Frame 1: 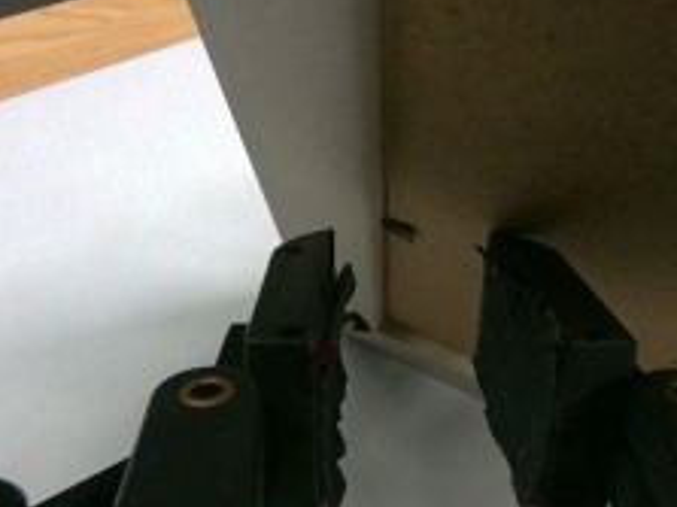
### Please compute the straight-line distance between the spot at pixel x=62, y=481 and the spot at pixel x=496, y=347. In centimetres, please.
12.7cm.

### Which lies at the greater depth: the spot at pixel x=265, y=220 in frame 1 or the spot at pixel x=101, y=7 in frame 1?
The spot at pixel x=101, y=7 in frame 1.

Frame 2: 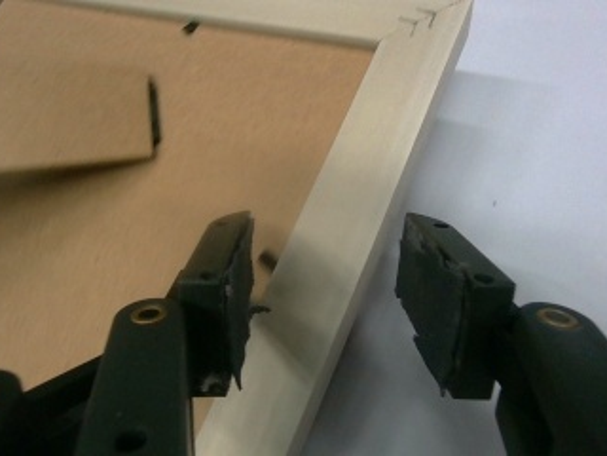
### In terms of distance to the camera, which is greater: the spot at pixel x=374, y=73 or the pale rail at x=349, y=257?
The spot at pixel x=374, y=73.

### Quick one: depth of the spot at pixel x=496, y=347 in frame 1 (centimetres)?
9.8cm.

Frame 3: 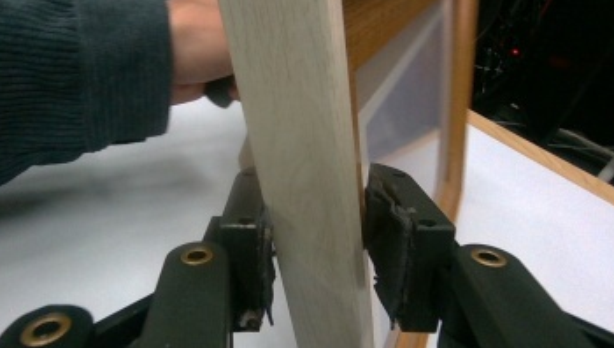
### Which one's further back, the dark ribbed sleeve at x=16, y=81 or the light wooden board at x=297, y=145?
The dark ribbed sleeve.

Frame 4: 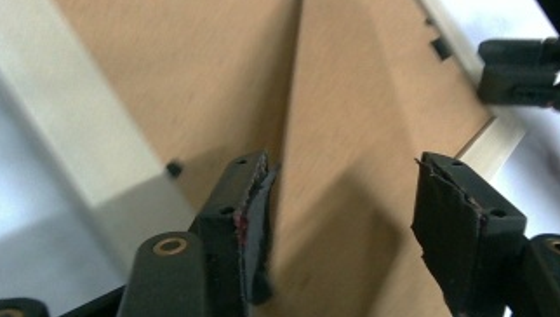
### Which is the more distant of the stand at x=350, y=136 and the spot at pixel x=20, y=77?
The stand at x=350, y=136.

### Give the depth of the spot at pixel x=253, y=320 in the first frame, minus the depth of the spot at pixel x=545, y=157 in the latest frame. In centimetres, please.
-21.5cm.

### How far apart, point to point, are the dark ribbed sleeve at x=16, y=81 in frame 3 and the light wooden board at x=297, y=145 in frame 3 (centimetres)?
17.8cm.

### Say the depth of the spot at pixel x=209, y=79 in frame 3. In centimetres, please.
24.0cm.

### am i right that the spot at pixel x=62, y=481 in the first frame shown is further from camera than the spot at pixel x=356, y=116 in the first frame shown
Yes.

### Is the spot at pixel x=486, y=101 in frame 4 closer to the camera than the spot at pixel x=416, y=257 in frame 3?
No.

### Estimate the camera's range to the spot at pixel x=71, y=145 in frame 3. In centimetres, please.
21.4cm.

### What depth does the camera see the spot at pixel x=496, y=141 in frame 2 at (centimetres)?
16.2cm.

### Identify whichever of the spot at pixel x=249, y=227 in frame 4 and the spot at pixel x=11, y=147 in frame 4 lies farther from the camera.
The spot at pixel x=11, y=147 in frame 4.

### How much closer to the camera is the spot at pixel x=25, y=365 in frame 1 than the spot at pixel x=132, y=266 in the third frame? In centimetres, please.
3.9cm.

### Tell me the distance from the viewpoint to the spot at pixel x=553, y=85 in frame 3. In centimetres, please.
160.8cm.

